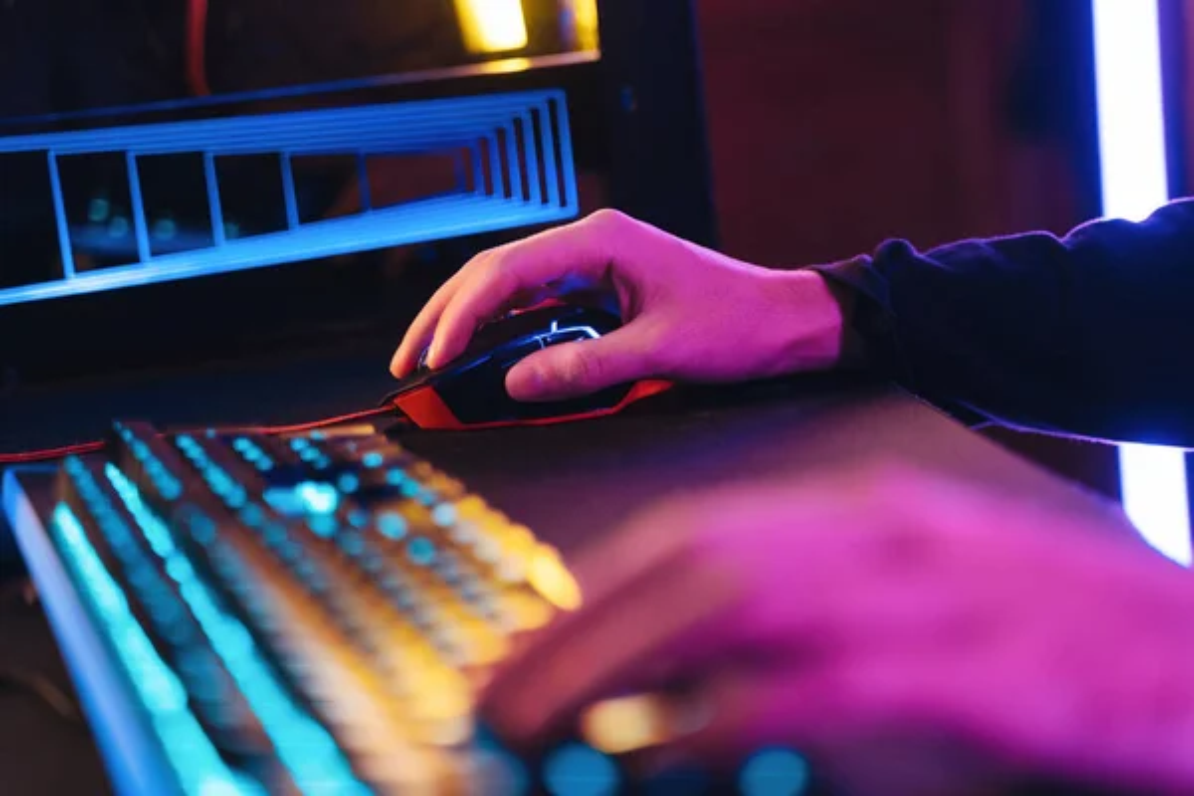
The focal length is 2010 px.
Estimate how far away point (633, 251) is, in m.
0.851
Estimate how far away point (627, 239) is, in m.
0.852
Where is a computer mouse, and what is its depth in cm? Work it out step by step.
Pixel: (494, 361)
Edges: (383, 402), (669, 383)
Span in pixels = √((669 - 383)² + (402 - 383)²) = 287 px
Actual span ≈ 12.0 cm
Depth = focal length · actual span / span in pixels = 2010 · 12.0 / 287 = 84.0 cm
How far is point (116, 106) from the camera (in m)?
1.028
